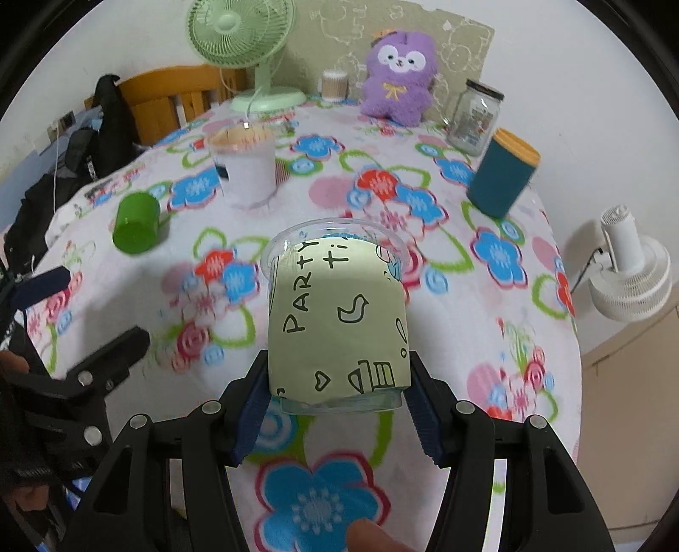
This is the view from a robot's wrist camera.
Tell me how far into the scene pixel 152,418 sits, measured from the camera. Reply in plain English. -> The camera depth at pixel 152,418 is 0.136 m.
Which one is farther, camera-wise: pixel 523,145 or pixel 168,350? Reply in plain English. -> For pixel 523,145 versus pixel 168,350, the deeper object is pixel 523,145.
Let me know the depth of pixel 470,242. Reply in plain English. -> Pixel 470,242 is at a depth of 0.257 m.
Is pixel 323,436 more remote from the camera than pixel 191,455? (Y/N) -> Y
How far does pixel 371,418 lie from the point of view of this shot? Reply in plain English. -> Looking through the camera, pixel 371,418 is about 0.157 m away.
